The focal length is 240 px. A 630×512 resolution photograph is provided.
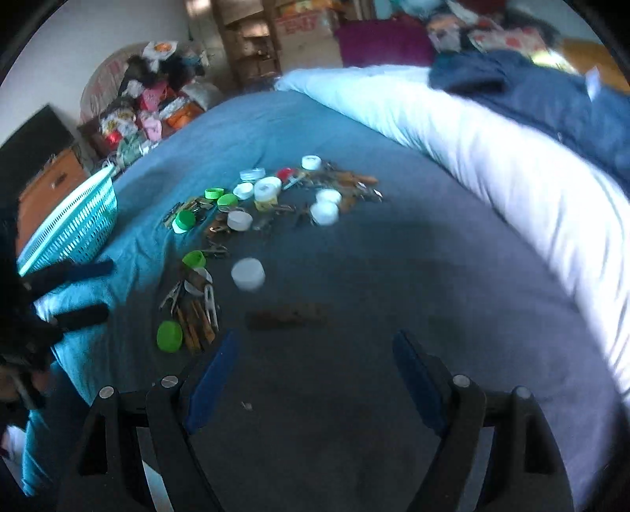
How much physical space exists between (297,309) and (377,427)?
114 millimetres

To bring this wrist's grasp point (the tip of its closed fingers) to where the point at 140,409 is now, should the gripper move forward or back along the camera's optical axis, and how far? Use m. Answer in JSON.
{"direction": "back", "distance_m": 0.074}

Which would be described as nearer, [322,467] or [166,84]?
[322,467]

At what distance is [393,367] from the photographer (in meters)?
0.155

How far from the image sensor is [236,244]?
27.0 centimetres

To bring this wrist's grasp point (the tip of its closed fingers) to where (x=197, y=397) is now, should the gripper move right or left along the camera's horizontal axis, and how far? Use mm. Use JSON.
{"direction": "left", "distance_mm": 39}

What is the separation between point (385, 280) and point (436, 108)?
0.916 ft

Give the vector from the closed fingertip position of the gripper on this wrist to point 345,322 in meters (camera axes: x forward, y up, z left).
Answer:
(0.057, -0.007, -0.024)

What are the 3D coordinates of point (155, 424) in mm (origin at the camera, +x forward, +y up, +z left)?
(46, -44, 44)

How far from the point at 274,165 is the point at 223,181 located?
9.3cm

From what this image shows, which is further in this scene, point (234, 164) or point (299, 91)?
point (299, 91)

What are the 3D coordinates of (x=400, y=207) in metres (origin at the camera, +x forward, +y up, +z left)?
(0.266, 0.070, -0.101)

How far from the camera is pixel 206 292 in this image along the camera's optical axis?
0.696ft

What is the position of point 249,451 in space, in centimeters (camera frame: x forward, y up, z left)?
(13.1, -13.1, 4.6)

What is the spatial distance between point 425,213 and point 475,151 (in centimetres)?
11.2

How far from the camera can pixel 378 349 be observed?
167 millimetres

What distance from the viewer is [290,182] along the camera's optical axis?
325 millimetres

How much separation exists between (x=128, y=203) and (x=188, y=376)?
58.0 cm

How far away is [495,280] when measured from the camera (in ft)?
0.584

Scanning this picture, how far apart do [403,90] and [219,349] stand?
465 mm

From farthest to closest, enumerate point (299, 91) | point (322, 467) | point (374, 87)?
point (299, 91) > point (374, 87) > point (322, 467)

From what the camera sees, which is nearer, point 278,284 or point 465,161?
point 278,284

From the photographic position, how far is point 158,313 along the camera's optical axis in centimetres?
21.7

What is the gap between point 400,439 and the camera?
0.121m

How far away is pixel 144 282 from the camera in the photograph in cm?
25.3

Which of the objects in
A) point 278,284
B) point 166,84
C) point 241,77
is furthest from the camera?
point 241,77

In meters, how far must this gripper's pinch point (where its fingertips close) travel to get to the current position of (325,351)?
0.052
